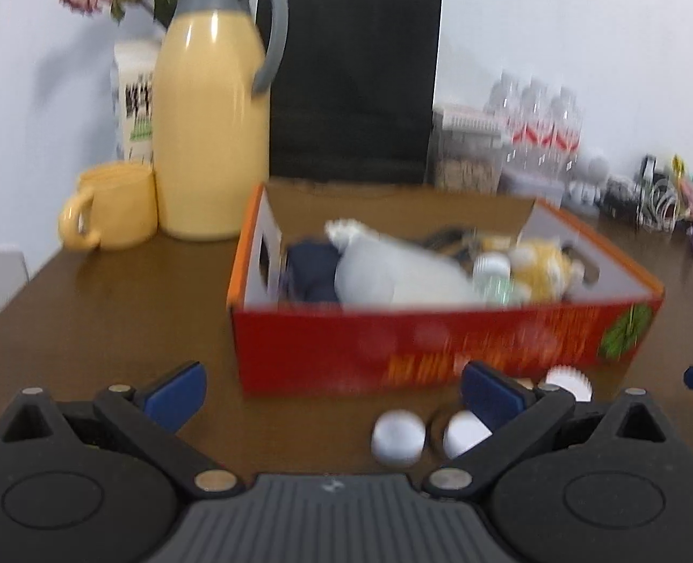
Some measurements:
Prompt: From this vantage point, how far off is the spot at pixel <505, 209>, in millimetres?
Response: 441

Prompt: please estimate depth for the spot at pixel <27, 91>
Measure in millimetres.
Response: 519

Prompt: how far away is the spot at pixel <569, 118> from the spot at pixel <163, 192>
Measure in millimetres.
Response: 672

Prompt: Of the spot at pixel <19, 377> and the spot at pixel <569, 118>, is the latter farther from the camera? Yes or no?
Response: yes

Prompt: Depth of the spot at pixel <377, 165> from the viewer, in millimetres?
Response: 554

Prompt: Depth ordering question: the spot at pixel <163, 192> in front of the spot at pixel <516, 344> relative to the camera? Yes or no?
Response: no

Prompt: Quick check: how far is the spot at pixel <505, 209> from the spot at pixel <516, 344>, in millimetres?
Response: 249

